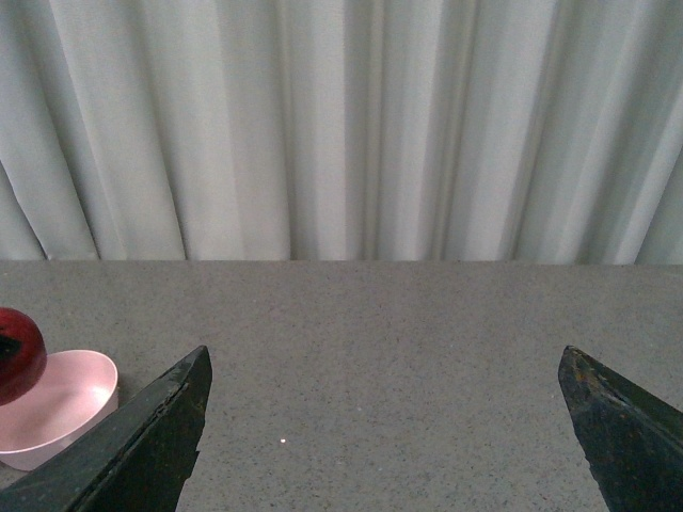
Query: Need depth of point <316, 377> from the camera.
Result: Depth: 478mm.
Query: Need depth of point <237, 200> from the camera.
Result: Depth: 652mm.
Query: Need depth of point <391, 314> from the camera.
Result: Depth: 582mm.
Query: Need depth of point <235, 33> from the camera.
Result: Depth: 533mm.
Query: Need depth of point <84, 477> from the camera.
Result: Depth: 61mm.
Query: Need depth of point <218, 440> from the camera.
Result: Depth: 407mm.
